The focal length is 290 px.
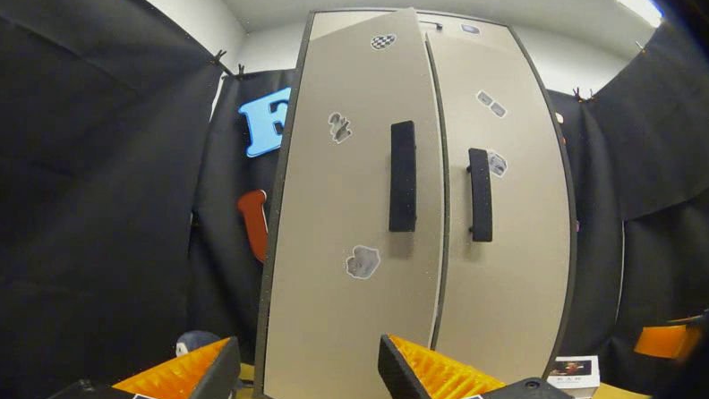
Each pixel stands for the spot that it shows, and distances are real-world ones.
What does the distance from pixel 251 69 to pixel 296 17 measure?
106.8 cm

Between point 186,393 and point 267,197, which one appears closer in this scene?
point 186,393

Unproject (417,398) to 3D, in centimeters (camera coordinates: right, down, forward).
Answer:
(2.8, 8.5, 8.3)

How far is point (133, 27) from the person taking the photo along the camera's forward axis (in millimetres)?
565

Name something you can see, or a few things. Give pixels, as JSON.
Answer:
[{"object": "cabinet", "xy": [421, 228]}]

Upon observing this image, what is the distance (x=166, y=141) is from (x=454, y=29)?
0.954 m

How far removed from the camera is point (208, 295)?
2.832 ft

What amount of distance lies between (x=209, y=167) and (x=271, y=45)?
1489 mm

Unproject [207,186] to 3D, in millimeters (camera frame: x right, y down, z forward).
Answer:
(-544, -61, 963)

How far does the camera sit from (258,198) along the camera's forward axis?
3.121 ft

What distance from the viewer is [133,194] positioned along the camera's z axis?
67.7 centimetres

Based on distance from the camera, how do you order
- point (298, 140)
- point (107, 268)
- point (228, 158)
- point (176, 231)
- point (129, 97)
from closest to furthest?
1. point (298, 140)
2. point (107, 268)
3. point (129, 97)
4. point (176, 231)
5. point (228, 158)

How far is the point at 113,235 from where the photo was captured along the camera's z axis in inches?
23.33

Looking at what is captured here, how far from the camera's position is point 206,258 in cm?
90.5

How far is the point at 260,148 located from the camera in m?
1.021

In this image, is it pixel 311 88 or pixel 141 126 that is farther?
pixel 141 126

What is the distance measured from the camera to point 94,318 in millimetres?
472

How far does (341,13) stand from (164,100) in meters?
0.689
